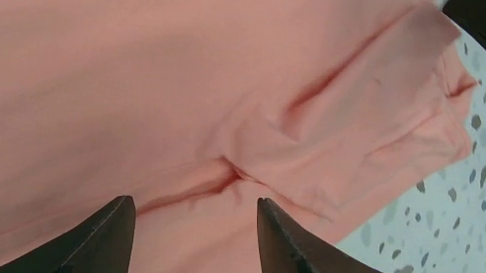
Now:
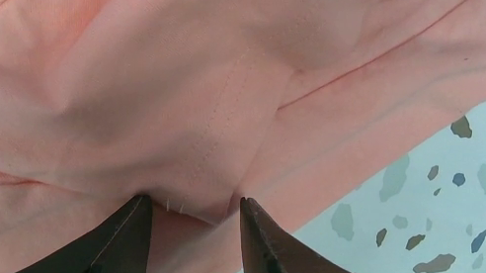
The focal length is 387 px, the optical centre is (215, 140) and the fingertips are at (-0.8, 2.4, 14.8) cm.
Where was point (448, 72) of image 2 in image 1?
[423, 153]
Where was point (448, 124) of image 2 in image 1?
[416, 183]
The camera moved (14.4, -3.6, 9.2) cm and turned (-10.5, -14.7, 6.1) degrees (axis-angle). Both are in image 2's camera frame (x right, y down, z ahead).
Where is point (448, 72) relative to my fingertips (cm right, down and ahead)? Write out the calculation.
Same point in image 1: (423, 153)
Lens distortion: small
With the camera's turn undone = (423, 153) rotated by (10.5, 14.7, -6.1) degrees = (577, 43)
Shift in x = 577 - 448 = 129 px
Pixels from centre = 577 - 215 = 362 px
Depth = (focal length * move right - pixels from centre * move ahead) / shift = (387 * 14.4 - 362 * 9.2) / 129 = (5572.8 - 3330.4) / 129 = 2242.4 / 129 = 17.4 cm
Right of the camera = (x - centre x) * depth / focal length = (448 - 215) * 17.4 / 387 = 10.5 cm
Down from the camera = (y - centre y) * depth / focal length = (72 - 140) * 17.4 / 387 = -3.1 cm
From the fingertips = (right, down, depth) - fingertips = (10.5, -3.1, 17.4) - (-0.8, 2.4, 14.8) = (11.3, -5.5, 2.6) cm
Would closing now pinch that exact spot? no
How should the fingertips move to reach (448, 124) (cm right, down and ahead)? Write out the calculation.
Same point in image 1: (416, 183)
Lens distortion: small
With the camera's turn undone = (416, 183) rotated by (10.5, 14.7, -6.1) degrees = (566, 81)
Shift in x = 566 - 448 = 118 px
Pixels from centre = 566 - 215 = 351 px
Depth = (focal length * move right - pixels from centre * move ahead) / shift = (387 * 14.4 - 351 * 9.2) / 118 = (5572.8 - 3229.2) / 118 = 2343.6 / 118 = 19.9 cm
Right of the camera ≈ 12.2 cm
Down from the camera ≈ -0.9 cm
From the fingertips = (right, down, depth) - fingertips = (12.2, -0.9, 19.9) - (-0.8, 2.4, 14.8) = (13.0, -3.3, 5.1) cm
Would closing now pinch that exact spot? no
